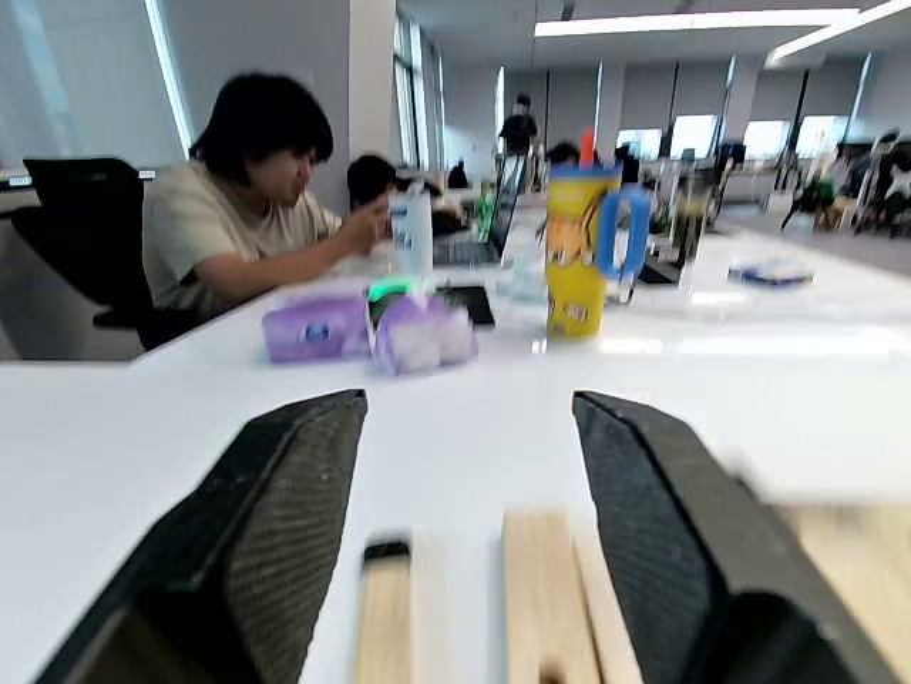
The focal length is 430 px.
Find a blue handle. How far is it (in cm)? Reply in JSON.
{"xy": [636, 198], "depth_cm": 44.7}
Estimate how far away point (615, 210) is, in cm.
46.9
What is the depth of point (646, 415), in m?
0.075
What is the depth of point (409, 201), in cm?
85.1
